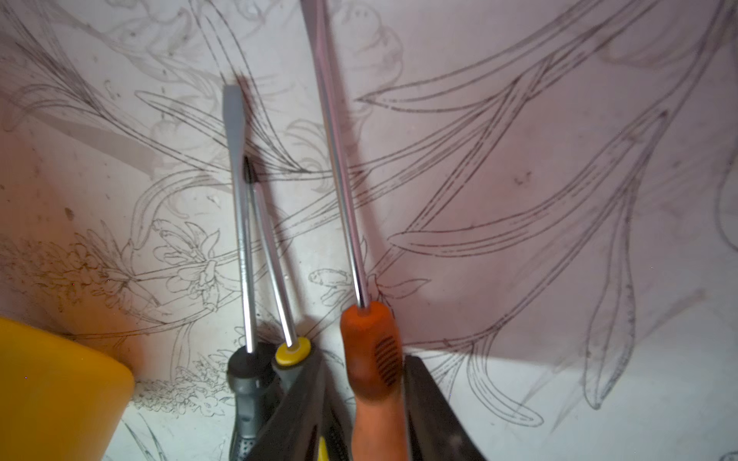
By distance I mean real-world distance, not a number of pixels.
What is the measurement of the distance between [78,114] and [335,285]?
0.126m

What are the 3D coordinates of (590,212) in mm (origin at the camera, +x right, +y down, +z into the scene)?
(67, -4, 76)

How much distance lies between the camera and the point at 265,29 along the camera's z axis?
81mm

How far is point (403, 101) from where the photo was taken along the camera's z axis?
3.09 inches

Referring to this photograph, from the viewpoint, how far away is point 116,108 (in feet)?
0.336

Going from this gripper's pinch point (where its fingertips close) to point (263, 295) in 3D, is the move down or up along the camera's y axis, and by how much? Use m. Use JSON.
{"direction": "up", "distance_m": 0.022}

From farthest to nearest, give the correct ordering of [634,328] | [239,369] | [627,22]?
[239,369] → [634,328] → [627,22]

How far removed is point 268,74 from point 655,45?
4.11 inches

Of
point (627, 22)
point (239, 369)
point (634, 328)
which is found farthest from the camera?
point (239, 369)

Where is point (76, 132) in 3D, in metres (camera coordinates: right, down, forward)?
(-0.123, -0.038, 0.111)

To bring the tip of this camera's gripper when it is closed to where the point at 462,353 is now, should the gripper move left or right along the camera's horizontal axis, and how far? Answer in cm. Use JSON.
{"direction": "right", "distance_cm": 3.8}

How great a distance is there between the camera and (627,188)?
73 millimetres

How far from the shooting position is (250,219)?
103 millimetres

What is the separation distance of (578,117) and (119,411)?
231mm

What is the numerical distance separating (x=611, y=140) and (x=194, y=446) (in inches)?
10.10

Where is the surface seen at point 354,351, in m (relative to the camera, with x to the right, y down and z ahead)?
(-0.003, 0.041, 0.091)

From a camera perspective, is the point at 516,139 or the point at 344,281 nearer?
the point at 516,139

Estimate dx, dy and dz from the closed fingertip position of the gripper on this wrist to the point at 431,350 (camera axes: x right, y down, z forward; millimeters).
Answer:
(27, -4, 9)

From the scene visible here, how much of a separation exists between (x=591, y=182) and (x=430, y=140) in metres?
0.047

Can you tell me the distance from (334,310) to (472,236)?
61mm

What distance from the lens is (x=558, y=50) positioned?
2.63 inches

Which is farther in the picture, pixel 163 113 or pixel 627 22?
pixel 163 113

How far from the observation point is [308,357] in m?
0.105

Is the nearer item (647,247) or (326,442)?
(647,247)

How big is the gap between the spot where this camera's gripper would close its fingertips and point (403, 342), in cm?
2.0

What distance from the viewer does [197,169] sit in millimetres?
103

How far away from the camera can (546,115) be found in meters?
0.072
